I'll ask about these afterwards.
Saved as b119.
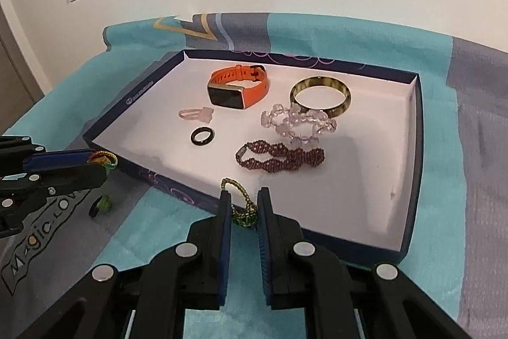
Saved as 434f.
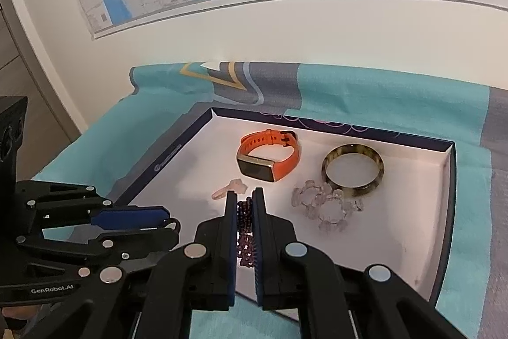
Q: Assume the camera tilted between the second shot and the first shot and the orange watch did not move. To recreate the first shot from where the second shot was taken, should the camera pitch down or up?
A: down
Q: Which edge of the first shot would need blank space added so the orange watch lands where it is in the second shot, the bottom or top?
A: top
